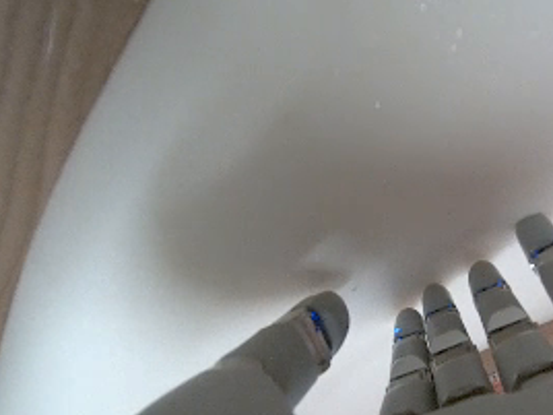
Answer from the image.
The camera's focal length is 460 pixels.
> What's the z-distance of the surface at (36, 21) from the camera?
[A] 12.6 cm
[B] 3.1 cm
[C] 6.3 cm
A
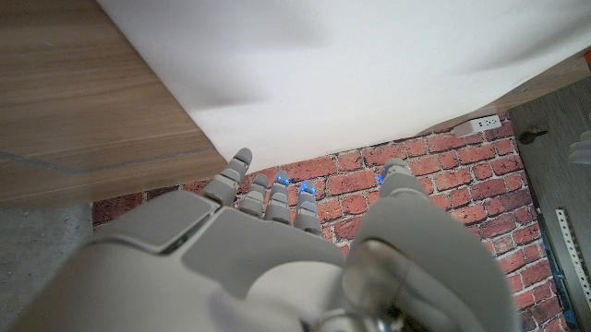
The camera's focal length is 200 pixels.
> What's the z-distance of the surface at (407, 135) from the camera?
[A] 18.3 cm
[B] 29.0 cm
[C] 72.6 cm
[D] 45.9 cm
C
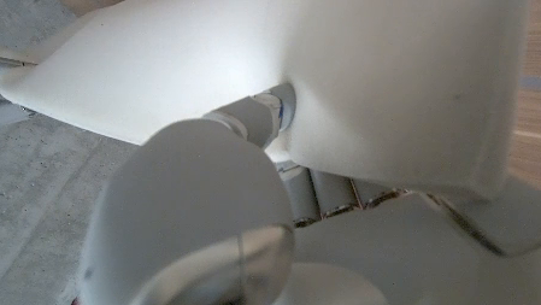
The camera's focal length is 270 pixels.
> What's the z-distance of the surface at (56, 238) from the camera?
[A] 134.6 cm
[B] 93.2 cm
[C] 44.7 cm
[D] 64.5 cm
B
